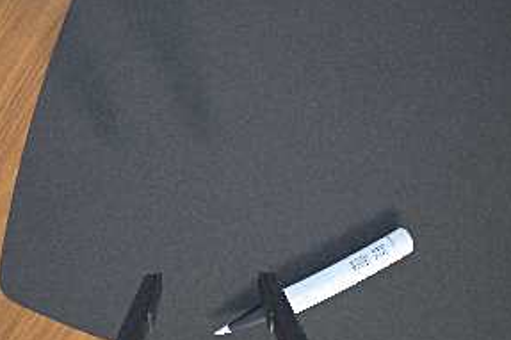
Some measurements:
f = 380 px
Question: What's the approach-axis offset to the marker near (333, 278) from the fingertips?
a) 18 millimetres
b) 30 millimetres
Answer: b

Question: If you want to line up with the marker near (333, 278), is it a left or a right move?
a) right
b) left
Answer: a

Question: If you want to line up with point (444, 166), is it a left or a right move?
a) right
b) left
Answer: a

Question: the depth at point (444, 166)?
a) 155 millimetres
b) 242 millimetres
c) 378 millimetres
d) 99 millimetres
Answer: a

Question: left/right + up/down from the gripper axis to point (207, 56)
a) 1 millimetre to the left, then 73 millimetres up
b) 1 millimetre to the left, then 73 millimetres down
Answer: a

